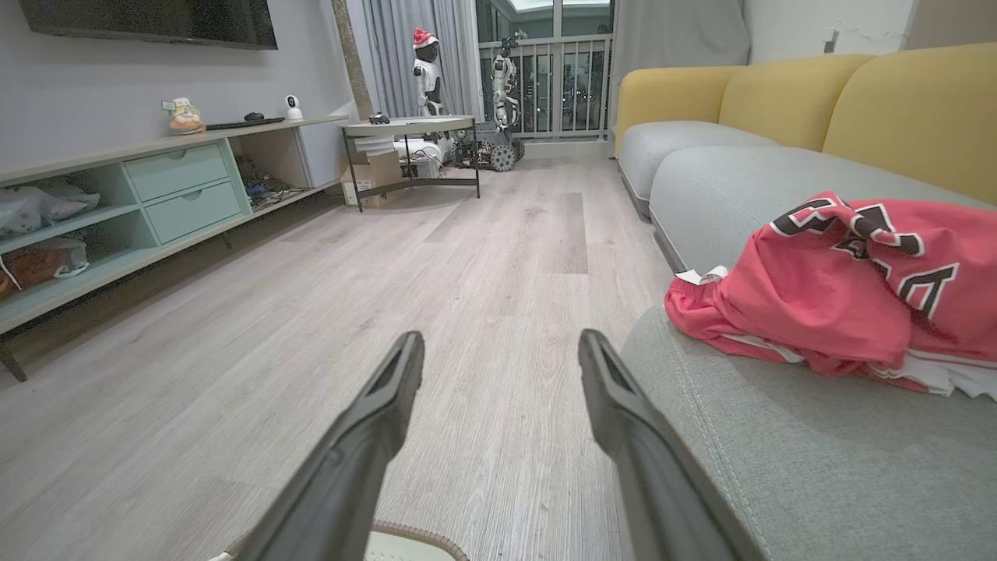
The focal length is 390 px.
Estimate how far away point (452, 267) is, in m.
1.505
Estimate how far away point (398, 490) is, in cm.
66.4
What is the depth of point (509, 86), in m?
3.215
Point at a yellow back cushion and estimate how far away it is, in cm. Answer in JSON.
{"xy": [780, 96], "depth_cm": 174.8}
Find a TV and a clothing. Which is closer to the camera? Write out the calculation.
TV: pixel (188, 22), depth ≈ 173.6 cm
Clothing: pixel (857, 287), depth ≈ 29.0 cm
Comparison: 29.0 < 173.6
Closer: clothing
